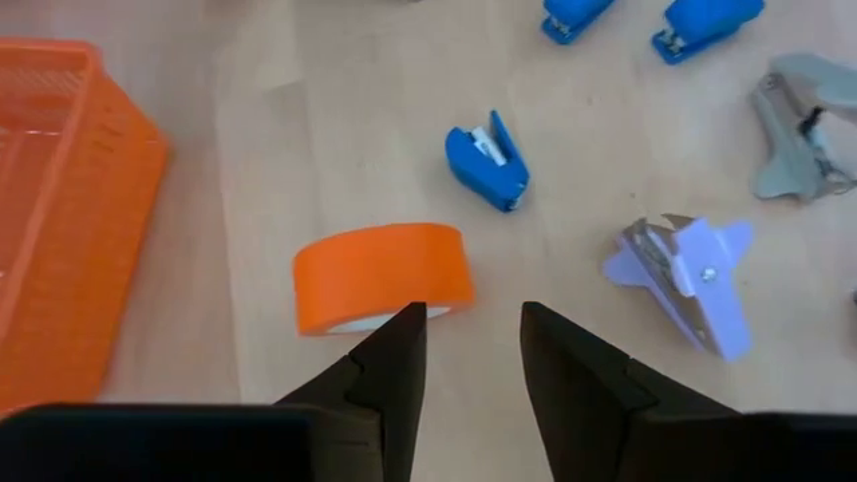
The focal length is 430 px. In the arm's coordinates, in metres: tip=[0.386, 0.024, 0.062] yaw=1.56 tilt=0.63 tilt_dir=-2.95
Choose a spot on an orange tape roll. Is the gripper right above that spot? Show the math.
Orange tape roll: at (370, 269)
Where the gripper would land: (483, 337)
Error right in the picture: about -0.029 m
Error up in the picture: about 0.016 m
Picture right, in the arm's axes = (cos(yaw), sin(yaw)) = (cos(1.56), sin(1.56)) = (0.011, 1.000)
Picture up, in the arm's axes = (-sin(yaw), cos(yaw)) = (-1.000, 0.011)
Move = error right * picture right + error up * picture up = -0.029 * (0.011, 1.000) + 0.016 * (-1.000, 0.011) = (-0.016, -0.029) m
Target = tip + move = (0.386, 0.024) + (-0.016, -0.029) = (0.370, -0.005) m
Length of the move = sqrt((-0.016)^2 + (-0.029)^2) = 0.033 m
Lined up (within 0.02 m)? 0.033 >= 0.02, so no
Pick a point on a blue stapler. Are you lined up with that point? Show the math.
Blue stapler: at (486, 162)
Where the gripper would land: (483, 337)
Error right in the picture: about 0.004 m
Error up in the picture: about 0.067 m
Picture right, in the arm's axes = (cos(yaw), sin(yaw)) = (cos(1.56), sin(1.56)) = (0.011, 1.000)
Picture up, in the arm's axes = (-sin(yaw), cos(yaw)) = (-1.000, 0.011)
Move = error right * picture right + error up * picture up = 0.004 * (0.011, 1.000) + 0.067 * (-1.000, 0.011) = (-0.067, 0.005) m
Target = tip + move = (0.386, 0.024) + (-0.067, 0.005) = (0.319, 0.029) m
Length of the move = sqrt((-0.067)^2 + 0.005^2) = 0.067 m
Lined up (within 0.02 m)? 0.067 >= 0.02, so no
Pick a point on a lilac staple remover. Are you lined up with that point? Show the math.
Lilac staple remover: at (679, 261)
Where the gripper would land: (483, 337)
Error right in the picture: about 0.063 m
Error up in the picture: about 0.020 m
Picture right, in the arm's axes = (cos(yaw), sin(yaw)) = (cos(1.56), sin(1.56)) = (0.011, 1.000)
Picture up, in the arm's axes = (-sin(yaw), cos(yaw)) = (-1.000, 0.011)
Move = error right * picture right + error up * picture up = 0.063 * (0.011, 1.000) + 0.020 * (-1.000, 0.011) = (-0.019, 0.063) m
Target = tip + move = (0.386, 0.024) + (-0.019, 0.063) = (0.367, 0.087) m
Length of the move = sqrt((-0.019)^2 + 0.063^2) = 0.066 m
Lined up (within 0.02 m)? 0.066 >= 0.02, so no
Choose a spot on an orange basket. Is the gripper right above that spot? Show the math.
Orange basket: at (82, 142)
Where the gripper would land: (483, 337)
Error right in the picture: about -0.141 m
Error up in the picture: about 0.067 m
Picture right, in the arm's axes = (cos(yaw), sin(yaw)) = (cos(1.56), sin(1.56)) = (0.011, 1.000)
Picture up, in the arm's axes = (-sin(yaw), cos(yaw)) = (-1.000, 0.011)
Move = error right * picture right + error up * picture up = -0.141 * (0.011, 1.000) + 0.067 * (-1.000, 0.011) = (-0.069, -0.140) m
Target = tip + move = (0.386, 0.024) + (-0.069, -0.140) = (0.317, -0.116) m
Length of the move = sqrt((-0.069)^2 + (-0.140)^2) = 0.156 m
Lined up (within 0.02 m)? 0.156 >= 0.02, so no
